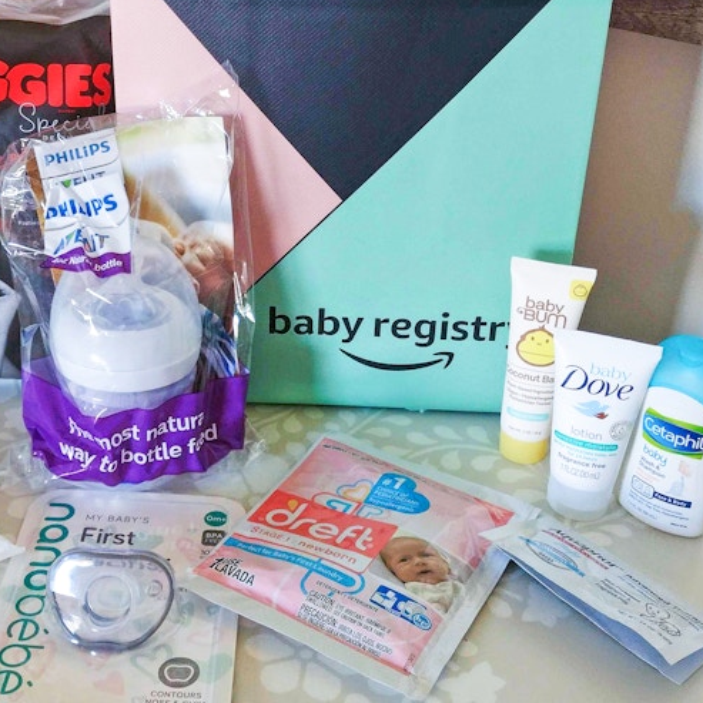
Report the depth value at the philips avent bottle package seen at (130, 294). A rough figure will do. About 87cm from the camera.
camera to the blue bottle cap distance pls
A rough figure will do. 81cm, roughly.
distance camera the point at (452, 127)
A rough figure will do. The depth is 87cm.
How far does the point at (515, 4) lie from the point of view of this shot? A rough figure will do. Close to 85cm.
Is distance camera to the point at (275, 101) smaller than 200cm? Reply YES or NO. YES
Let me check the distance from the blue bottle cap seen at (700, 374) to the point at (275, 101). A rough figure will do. Around 26cm, point to point.
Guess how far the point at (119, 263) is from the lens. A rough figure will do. Close to 89cm.
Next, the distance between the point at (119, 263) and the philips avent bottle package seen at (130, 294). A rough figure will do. Looks like 3cm.
